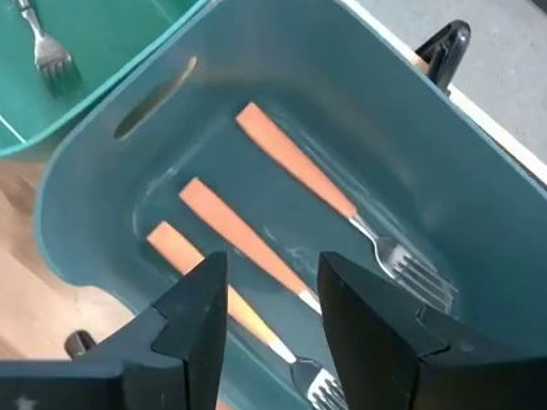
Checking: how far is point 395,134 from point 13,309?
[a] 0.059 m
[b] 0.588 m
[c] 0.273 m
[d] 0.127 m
[c] 0.273 m
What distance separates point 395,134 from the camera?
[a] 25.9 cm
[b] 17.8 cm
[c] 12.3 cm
[a] 25.9 cm
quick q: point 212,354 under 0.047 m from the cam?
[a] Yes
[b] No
[b] No
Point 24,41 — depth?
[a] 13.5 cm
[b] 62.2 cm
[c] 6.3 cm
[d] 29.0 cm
[d] 29.0 cm
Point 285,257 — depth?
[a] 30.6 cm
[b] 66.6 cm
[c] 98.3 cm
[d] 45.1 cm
[a] 30.6 cm
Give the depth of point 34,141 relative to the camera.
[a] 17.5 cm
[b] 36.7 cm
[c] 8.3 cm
[a] 17.5 cm
